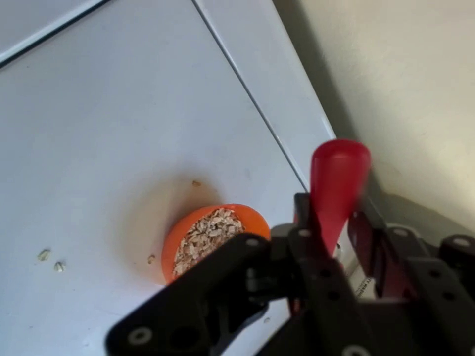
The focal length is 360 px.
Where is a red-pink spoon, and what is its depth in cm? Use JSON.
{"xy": [341, 159], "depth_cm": 14.2}
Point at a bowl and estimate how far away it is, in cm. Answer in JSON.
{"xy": [253, 221], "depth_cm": 39.9}
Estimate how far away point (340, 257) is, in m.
0.557
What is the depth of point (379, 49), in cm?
43.5
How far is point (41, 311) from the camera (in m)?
0.302
